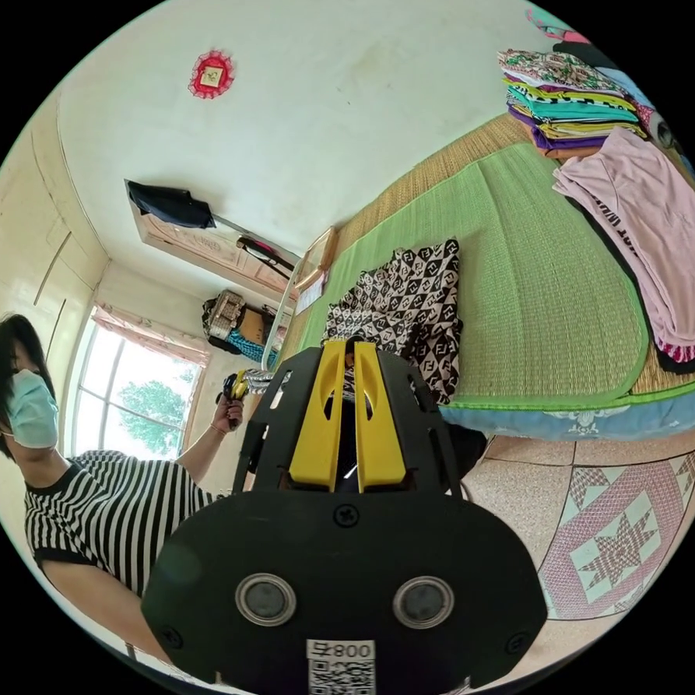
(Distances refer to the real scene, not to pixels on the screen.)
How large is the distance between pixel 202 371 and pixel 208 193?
8.588 ft

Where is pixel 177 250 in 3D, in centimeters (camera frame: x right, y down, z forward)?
(-197.4, -113.7, 191.2)

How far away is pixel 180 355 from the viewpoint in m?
2.699

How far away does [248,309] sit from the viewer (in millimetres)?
2775

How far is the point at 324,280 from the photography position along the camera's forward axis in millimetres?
1191

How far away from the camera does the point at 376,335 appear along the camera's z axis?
594mm

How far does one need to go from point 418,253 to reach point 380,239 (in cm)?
33.2

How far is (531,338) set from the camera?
29.2cm

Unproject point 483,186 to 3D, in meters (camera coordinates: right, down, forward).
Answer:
(0.401, -0.474, 0.461)

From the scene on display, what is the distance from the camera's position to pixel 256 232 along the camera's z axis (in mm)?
1498

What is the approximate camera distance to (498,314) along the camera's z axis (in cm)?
35.9

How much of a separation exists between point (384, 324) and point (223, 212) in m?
1.588

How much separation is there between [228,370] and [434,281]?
11.027 ft

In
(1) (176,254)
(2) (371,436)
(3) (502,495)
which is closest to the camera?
(2) (371,436)

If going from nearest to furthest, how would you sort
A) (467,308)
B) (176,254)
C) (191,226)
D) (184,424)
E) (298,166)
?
1. (467,308)
2. (298,166)
3. (191,226)
4. (176,254)
5. (184,424)

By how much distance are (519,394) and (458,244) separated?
1.221ft

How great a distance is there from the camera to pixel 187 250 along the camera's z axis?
6.482 ft

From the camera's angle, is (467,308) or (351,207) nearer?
(467,308)

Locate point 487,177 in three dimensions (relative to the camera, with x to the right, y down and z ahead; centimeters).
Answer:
(42.1, -51.2, 45.1)

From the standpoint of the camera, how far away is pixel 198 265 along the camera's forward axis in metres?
2.085

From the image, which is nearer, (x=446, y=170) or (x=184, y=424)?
(x=446, y=170)

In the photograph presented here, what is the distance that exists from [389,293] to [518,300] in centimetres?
38.9

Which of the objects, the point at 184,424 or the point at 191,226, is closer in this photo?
the point at 191,226
